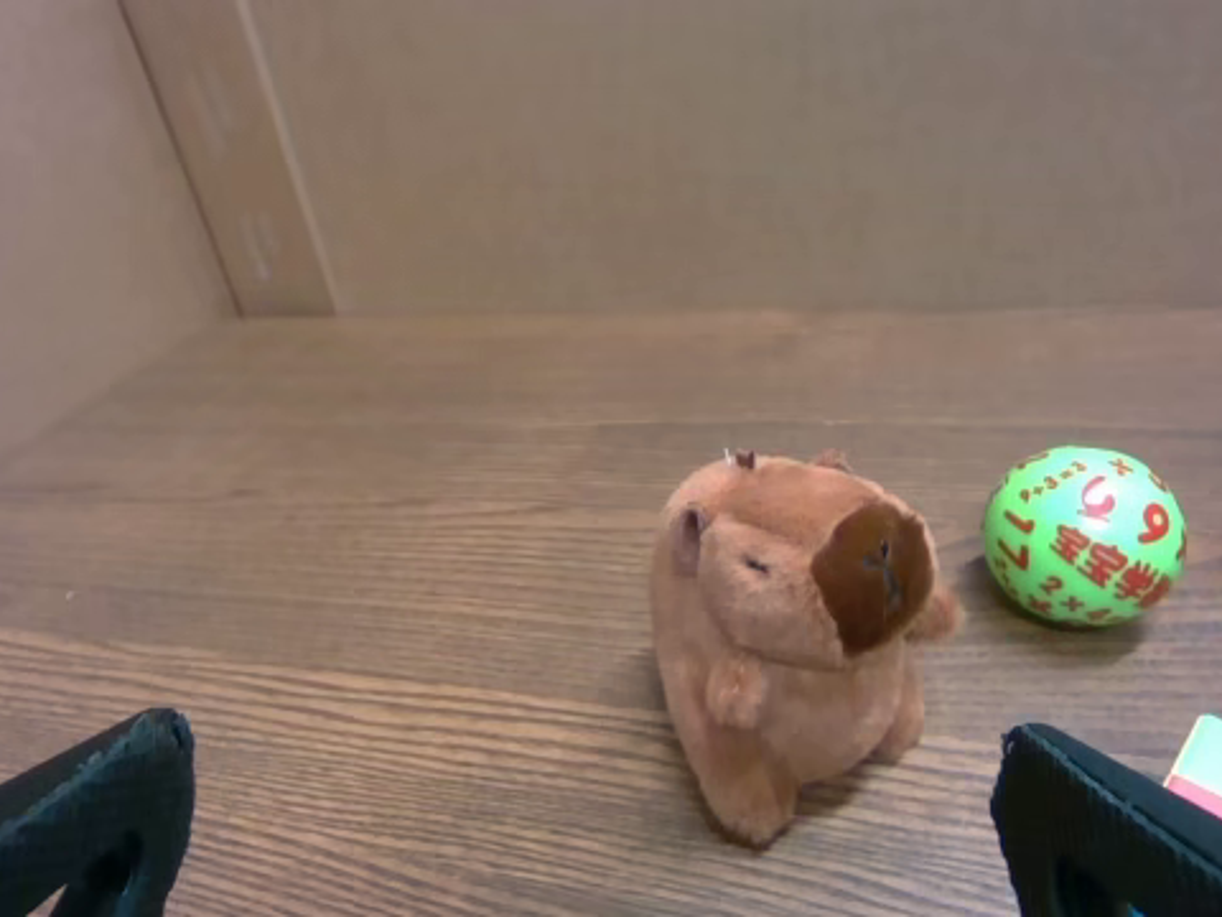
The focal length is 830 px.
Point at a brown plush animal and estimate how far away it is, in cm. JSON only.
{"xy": [798, 597], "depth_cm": 21.1}
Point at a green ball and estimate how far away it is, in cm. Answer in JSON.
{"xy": [1083, 520], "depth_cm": 27.8}
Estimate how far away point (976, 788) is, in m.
0.261
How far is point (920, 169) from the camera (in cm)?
52.3
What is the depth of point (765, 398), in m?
0.491
